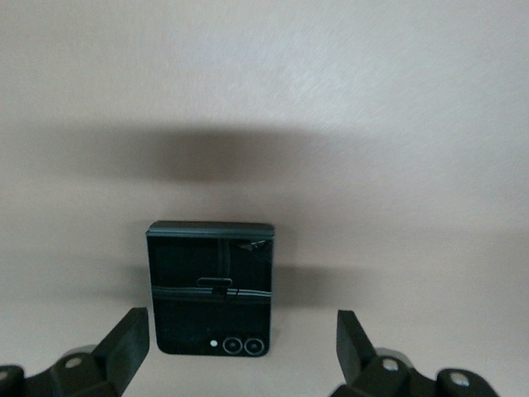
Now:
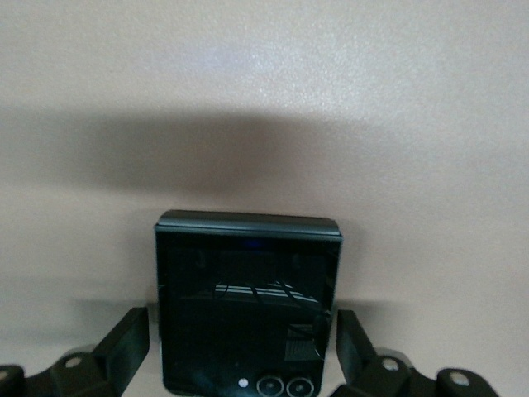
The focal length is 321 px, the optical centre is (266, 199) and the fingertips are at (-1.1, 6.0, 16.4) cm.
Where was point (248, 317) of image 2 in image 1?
[213, 293]
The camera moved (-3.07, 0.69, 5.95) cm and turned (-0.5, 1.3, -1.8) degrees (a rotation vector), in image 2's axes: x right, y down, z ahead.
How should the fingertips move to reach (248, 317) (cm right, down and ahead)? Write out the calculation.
In image 1: (213, 293)
Lens distortion: small
Corrected for the turn = (213, 293) rotated by (0.5, -1.3, 1.8) degrees = (203, 289)
Parallax in x = 203 − 248 = -45 px
Pixels from centre = 203 − 266 = -63 px
Depth = (focal length × move right − pixels from centre × move ahead) ÷ parallax = (321 × (-3.07) − (-63) × 5.95) ÷ (-45) = (-985.47 − (-374.85)) ÷ (-45) = -610.62 ÷ (-45) = 13.6 cm
Right of the camera = (x − centre x) × depth ÷ focal length = (248 − 266) × 13.6 ÷ 321 = -0.8 cm
Down from the camera = (y − centre y) × depth ÷ focal length = (317 − 199) × 13.6 ÷ 321 = 5.0 cm
Offset = (right, down, depth) − fingertips = (-0.8, 5.0, 13.6) − (-1.1, 6.0, 16.4) = (0.3, -1.0, -2.8) cm
Between the fingers? maybe
